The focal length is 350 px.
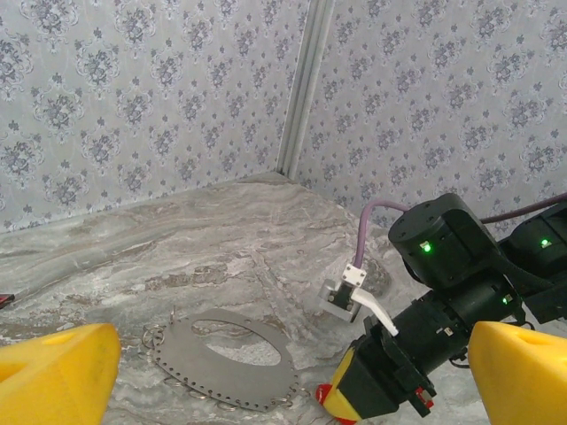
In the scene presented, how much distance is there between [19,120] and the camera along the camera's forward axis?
47.3 cm

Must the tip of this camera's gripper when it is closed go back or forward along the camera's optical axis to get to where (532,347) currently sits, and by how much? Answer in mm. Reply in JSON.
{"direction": "back", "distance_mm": 20}

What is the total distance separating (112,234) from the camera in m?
0.54

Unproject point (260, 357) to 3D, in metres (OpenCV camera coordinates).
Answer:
(-0.032, 0.166, 0.399)

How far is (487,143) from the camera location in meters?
0.67

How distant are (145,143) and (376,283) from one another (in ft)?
1.56

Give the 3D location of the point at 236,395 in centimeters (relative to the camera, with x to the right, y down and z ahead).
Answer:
(-5.2, 18.6, 35.2)

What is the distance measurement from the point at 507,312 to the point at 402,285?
0.29 m

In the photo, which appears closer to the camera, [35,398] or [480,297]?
[35,398]

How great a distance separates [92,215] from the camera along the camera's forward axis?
1.891 feet

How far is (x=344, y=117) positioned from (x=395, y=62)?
0.548ft

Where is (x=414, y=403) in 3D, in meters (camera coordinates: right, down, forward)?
(0.106, 0.159, 0.288)

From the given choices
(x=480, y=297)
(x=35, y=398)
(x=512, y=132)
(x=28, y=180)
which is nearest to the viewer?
(x=35, y=398)

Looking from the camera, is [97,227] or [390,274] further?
[390,274]

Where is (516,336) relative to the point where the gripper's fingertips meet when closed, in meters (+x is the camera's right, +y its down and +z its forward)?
(0.051, -0.007, -0.014)

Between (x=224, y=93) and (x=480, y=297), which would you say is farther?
(x=224, y=93)

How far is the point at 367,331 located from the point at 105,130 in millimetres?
508

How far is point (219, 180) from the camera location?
0.82 m

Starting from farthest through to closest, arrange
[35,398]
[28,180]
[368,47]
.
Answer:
1. [368,47]
2. [28,180]
3. [35,398]

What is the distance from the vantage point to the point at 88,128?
547mm

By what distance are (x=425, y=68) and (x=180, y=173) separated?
0.55 m

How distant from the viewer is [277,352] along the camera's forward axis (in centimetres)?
41.0

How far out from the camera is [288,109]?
90.1 centimetres

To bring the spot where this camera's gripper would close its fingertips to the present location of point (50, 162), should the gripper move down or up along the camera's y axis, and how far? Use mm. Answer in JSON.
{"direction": "up", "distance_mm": 112}

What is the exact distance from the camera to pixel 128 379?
1.126ft

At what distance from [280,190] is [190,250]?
12.64 inches

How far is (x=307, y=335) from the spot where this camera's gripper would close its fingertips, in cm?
37.2
